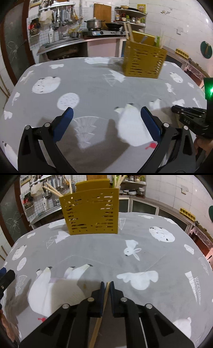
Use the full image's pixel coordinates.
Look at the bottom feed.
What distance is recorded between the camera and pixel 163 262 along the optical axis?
153 millimetres

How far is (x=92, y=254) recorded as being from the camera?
0.574 ft

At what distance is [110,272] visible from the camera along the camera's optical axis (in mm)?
146

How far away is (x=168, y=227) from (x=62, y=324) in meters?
0.43

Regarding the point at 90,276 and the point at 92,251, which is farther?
the point at 92,251

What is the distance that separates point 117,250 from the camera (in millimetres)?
180

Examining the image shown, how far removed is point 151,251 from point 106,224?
0.14 meters

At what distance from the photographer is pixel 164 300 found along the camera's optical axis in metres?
0.10

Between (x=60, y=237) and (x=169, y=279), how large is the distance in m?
0.31

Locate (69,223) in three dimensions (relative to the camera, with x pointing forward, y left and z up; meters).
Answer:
(0.202, 0.108, 0.114)

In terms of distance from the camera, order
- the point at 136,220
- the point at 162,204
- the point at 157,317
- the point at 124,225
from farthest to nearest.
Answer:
the point at 162,204 → the point at 136,220 → the point at 124,225 → the point at 157,317

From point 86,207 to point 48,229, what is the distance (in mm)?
247

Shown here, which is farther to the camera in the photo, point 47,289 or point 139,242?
point 139,242

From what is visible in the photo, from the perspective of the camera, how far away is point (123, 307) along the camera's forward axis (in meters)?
0.07

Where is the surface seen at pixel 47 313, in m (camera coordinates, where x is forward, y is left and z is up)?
(0.094, 0.103, -0.091)

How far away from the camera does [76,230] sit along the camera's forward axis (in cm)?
22.4

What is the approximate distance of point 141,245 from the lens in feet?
0.61
